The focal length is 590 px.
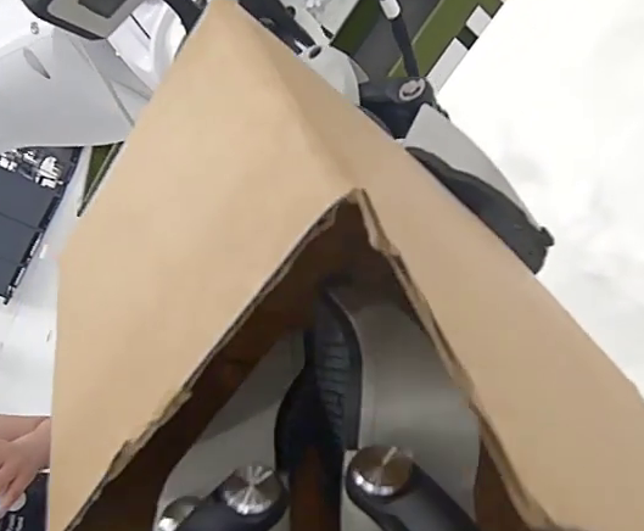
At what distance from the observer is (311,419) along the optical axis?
10.6cm

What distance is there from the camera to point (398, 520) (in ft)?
0.247

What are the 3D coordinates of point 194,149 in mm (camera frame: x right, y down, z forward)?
(-23, -21, 109)

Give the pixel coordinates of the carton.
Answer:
(190, 230)

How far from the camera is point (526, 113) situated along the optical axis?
1.466 feet

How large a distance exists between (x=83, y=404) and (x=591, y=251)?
0.330 metres

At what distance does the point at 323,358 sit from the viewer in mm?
111

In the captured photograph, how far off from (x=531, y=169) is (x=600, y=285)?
11.6cm

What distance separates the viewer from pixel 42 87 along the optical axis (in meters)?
0.336

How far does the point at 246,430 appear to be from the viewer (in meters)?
0.097

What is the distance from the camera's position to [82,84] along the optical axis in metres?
0.330

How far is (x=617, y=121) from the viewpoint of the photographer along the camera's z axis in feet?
1.220

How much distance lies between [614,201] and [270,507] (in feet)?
1.108

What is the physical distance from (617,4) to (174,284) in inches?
17.22

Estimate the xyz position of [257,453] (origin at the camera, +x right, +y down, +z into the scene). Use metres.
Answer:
(-0.011, 0.030, 0.093)
